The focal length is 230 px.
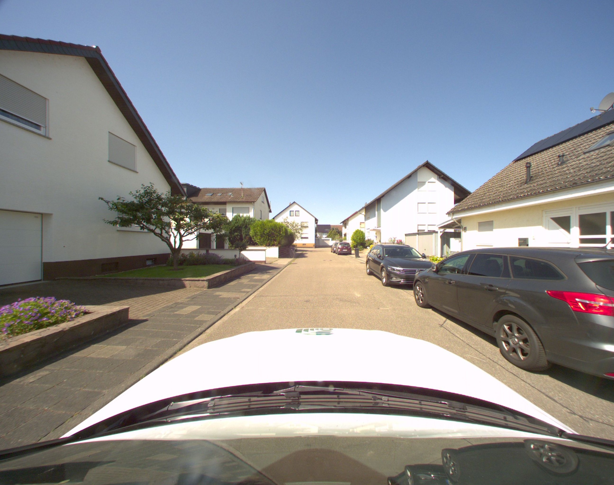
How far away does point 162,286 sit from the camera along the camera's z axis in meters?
7.46

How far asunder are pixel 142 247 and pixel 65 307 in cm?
893

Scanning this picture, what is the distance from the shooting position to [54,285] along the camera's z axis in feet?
22.7

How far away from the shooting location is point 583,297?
88.9 inches

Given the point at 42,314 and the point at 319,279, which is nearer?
the point at 42,314

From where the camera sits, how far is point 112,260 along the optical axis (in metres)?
9.60

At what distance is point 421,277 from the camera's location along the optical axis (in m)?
5.35

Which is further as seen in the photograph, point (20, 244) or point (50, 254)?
point (50, 254)

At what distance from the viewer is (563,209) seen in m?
8.43

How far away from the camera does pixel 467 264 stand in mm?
4037

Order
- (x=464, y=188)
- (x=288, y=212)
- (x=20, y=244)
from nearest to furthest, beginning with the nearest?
1. (x=20, y=244)
2. (x=464, y=188)
3. (x=288, y=212)

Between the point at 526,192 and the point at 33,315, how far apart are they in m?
14.2

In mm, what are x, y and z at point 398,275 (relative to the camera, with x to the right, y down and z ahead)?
(2841, 1117, 7508)

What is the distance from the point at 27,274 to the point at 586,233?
59.2 feet

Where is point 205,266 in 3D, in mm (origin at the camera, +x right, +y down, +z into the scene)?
(-5201, 1221, 11339)

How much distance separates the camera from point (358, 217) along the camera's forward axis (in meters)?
56.9

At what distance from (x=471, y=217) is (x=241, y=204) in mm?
28140

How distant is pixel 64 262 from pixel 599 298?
12.4 metres

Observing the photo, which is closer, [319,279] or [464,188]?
[319,279]

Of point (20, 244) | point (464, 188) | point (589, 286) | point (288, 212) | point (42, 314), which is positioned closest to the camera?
point (589, 286)

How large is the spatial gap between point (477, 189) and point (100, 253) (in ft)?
65.2

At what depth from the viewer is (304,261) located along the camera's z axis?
19212 mm

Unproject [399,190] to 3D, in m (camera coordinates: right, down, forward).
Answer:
(11.33, -6.40, 29.37)
